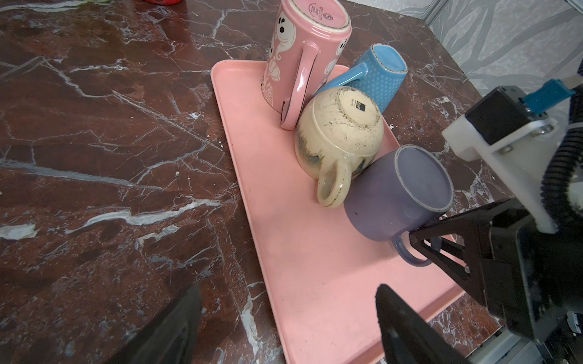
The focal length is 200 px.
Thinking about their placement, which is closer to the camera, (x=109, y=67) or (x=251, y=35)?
(x=109, y=67)

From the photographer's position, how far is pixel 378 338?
0.699 feet

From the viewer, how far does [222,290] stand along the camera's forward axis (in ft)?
0.627

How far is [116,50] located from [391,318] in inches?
15.13

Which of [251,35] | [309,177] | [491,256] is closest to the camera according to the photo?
[491,256]

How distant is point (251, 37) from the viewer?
0.360 metres

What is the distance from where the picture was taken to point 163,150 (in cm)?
22.9

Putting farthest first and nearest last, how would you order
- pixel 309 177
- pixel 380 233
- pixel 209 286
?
pixel 309 177 > pixel 380 233 > pixel 209 286

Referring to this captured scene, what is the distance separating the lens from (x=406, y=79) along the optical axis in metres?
0.471

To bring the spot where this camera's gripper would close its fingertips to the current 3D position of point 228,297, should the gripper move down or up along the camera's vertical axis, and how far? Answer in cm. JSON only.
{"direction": "down", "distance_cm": 5.0}

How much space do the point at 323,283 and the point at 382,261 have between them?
85mm

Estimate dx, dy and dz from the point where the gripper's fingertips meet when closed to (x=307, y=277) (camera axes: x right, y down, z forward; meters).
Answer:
(0.019, 0.045, 0.123)

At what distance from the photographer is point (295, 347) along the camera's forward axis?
0.615 ft

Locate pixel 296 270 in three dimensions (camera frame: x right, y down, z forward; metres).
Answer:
(0.006, 0.088, 0.216)

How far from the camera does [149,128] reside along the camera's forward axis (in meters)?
0.235

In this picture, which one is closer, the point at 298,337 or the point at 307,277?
the point at 298,337

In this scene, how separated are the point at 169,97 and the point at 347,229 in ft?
0.897

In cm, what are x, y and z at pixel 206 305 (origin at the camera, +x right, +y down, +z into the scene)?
(-7.5, 10.4, 18.3)

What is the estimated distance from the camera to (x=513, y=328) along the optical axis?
0.424ft

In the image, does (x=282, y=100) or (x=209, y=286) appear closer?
(x=209, y=286)

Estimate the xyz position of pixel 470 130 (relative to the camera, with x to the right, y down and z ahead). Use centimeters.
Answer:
(13.5, -3.5, 15.3)

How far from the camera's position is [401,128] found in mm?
385

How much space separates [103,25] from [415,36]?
0.723 metres

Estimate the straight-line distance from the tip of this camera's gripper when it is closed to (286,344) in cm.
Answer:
12.7

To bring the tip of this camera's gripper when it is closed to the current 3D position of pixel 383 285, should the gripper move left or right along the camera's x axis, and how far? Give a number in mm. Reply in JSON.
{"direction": "right", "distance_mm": 42}

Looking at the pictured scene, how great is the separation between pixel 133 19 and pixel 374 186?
0.394 meters

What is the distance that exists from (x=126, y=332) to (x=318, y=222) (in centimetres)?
19.6
